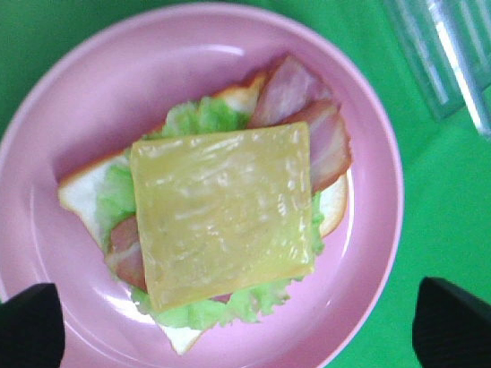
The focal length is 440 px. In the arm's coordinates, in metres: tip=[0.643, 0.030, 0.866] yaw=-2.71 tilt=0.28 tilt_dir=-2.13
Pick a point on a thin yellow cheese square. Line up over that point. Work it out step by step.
Thin yellow cheese square: pixel (223, 197)
Spot straight below the gripper: (186, 218)
Error right in the picture ≈ 0.018 m
Error up in the picture ≈ 0.010 m
Picture right, in the arm's axes = (cos(yaw), sin(yaw)) = (cos(-2.71), sin(-2.71)) = (-0.908, -0.418)
Picture up, in the arm's axes = (-sin(yaw), cos(yaw)) = (0.418, -0.908)
Move = error right × picture right + error up × picture up = 0.018 × (-0.908, -0.418) + 0.010 × (0.418, -0.908) = (-0.012, -0.017) m
New position = tip + move = (0.643, 0.030) + (-0.012, -0.017) = (0.631, 0.013) m
Distance to move = √((-0.012)² + (-0.017)²) = 0.021 m
Lined up before moving (within 0.02 m)? 0.021 ≥ 0.02, so no
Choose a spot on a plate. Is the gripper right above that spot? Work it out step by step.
Plate: pixel (165, 57)
Spot straight below the gripper: (186, 218)
Error right in the picture ≈ -0.007 m
Error up in the picture ≈ 0.076 m
Picture right, in the arm's axes = (cos(yaw), sin(yaw)) = (cos(-2.71), sin(-2.71)) = (-0.908, -0.418)
Picture up, in the arm's axes = (-sin(yaw), cos(yaw)) = (0.418, -0.908)
Move = error right × picture right + error up × picture up = -0.007 × (-0.908, -0.418) + 0.076 × (0.418, -0.908) = (0.038, -0.066) m
New position = tip + move = (0.643, 0.030) + (0.038, -0.066) = (0.681, -0.036) m
Distance to move = √(0.038² + (-0.066)²) = 0.076 m
Lined up (within 0.02 m)? 0.076 ≥ 0.02, so no
